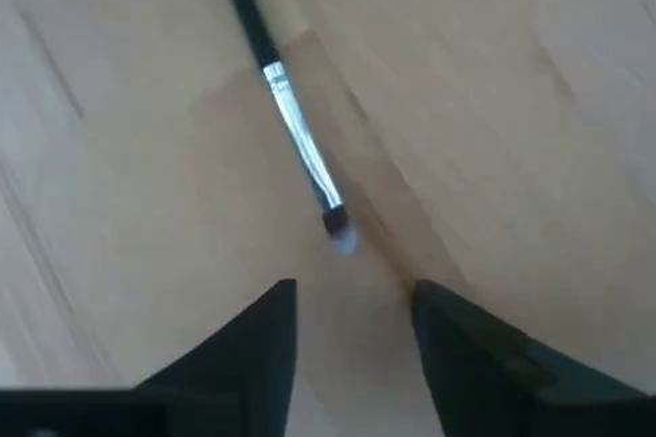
The gripper needs to line up with the brush @ [340, 229]; what side-to-side move does that take? Roughly is fine. Tell me briefly. 5 millimeters left, more or less.
in gripper frame, up/down to the brush @ [340, 229]? Roughly is fine. Tell me briefly. Moving 10 millimeters up aligns it.
Tell me how far into the scene the brush @ [340, 229] sits, measured from the camera. Roughly is fine. Tell me briefly. 126 millimeters or so.
